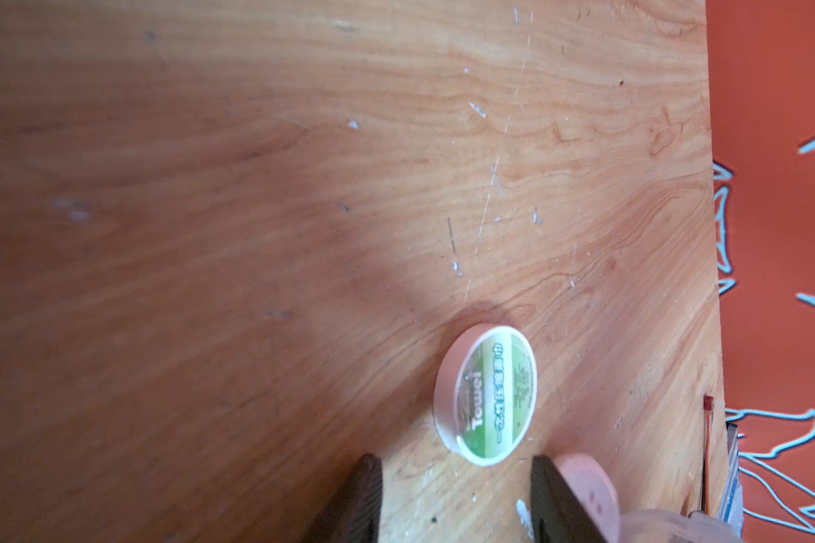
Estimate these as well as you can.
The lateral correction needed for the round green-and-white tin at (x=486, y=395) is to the right.
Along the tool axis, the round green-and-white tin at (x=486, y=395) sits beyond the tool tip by 22 mm.
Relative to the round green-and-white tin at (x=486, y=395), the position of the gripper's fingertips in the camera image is lower.
